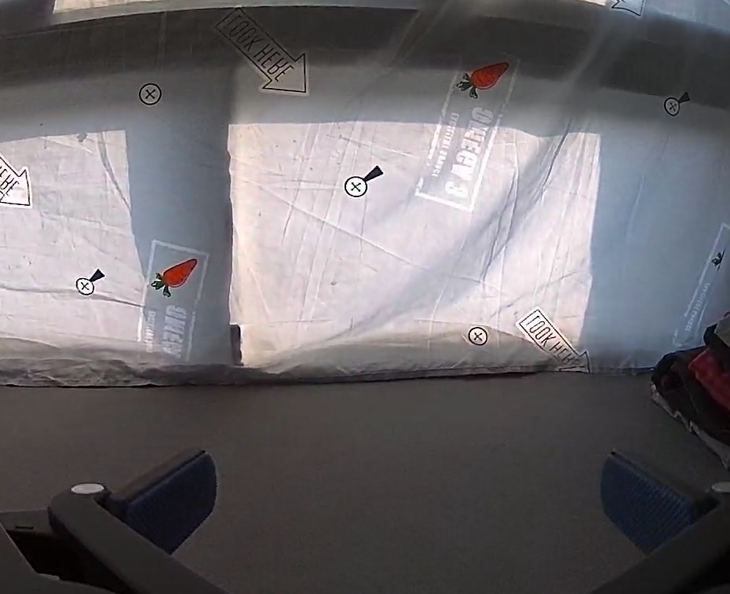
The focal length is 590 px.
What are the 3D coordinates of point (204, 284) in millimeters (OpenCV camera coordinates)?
(-220, -17, 784)

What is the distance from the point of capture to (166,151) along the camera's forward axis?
2.339ft

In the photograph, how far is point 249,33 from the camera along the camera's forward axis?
0.674 m

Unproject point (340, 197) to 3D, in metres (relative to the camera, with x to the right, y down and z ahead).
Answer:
(-0.033, -0.129, 0.761)

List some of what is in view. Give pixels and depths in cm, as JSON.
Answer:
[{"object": "dark table", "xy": [370, 427], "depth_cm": 72.8}, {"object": "white printed sheet", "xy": [331, 137], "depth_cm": 72.9}]

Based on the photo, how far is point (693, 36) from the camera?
28.09 inches

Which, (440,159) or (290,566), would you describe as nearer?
(290,566)

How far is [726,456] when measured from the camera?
0.616 meters

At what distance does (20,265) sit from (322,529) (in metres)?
0.573

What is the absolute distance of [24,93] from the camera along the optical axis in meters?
0.658

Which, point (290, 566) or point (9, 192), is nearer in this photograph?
point (290, 566)

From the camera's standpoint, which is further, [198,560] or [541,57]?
[541,57]

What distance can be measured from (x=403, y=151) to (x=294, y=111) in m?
0.150

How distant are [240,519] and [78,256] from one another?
1.444 feet

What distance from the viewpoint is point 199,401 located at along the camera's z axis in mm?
774

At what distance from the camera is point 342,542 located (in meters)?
0.530

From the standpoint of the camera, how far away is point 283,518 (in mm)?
558

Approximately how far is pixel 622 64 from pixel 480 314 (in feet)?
1.406
